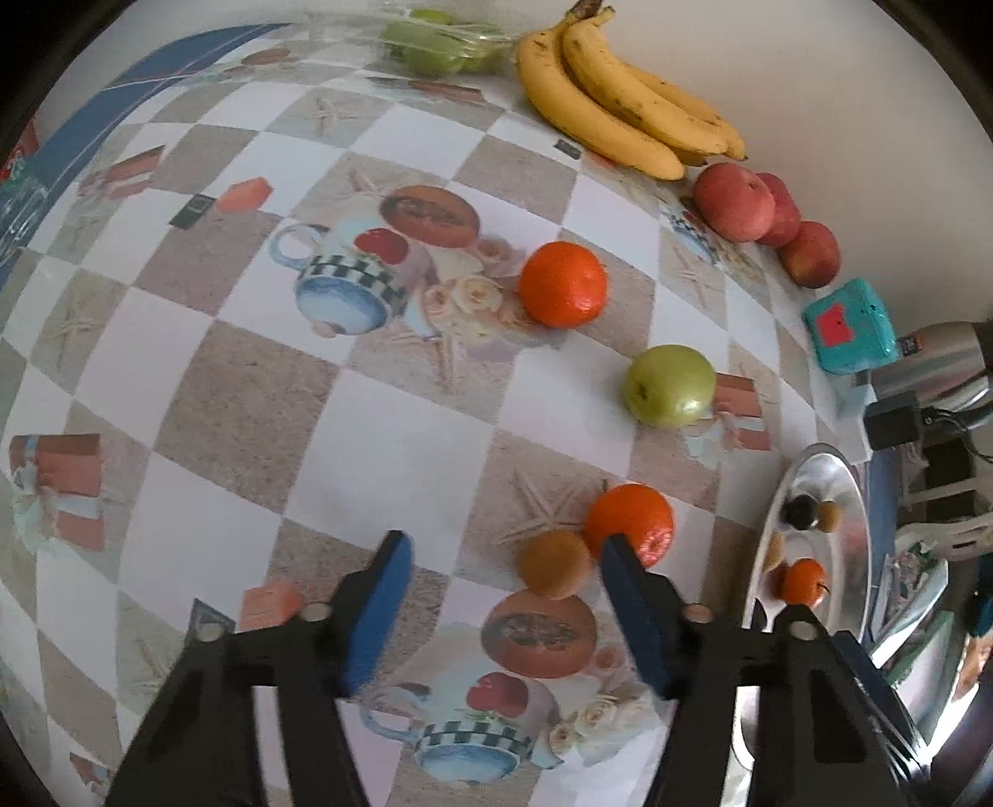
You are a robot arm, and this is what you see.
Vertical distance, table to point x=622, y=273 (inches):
0.0
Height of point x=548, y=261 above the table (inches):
1.1
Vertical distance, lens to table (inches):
5.7
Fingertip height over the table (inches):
0.6
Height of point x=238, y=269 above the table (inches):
0.0
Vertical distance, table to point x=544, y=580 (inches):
0.7
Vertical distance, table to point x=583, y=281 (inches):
1.2
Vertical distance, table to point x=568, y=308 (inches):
0.9
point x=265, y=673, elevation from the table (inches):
2.7
